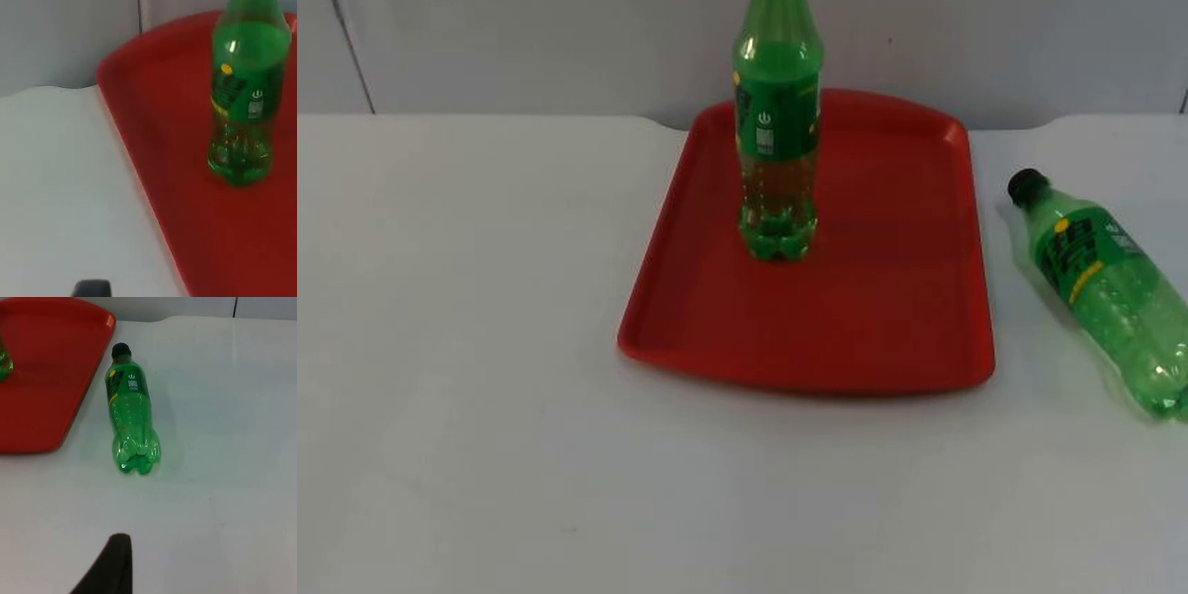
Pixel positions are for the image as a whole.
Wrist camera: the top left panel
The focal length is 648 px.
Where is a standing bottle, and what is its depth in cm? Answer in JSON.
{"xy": [246, 80], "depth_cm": 51.1}
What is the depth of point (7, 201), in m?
0.628
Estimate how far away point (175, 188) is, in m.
0.624
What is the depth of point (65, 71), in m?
0.736
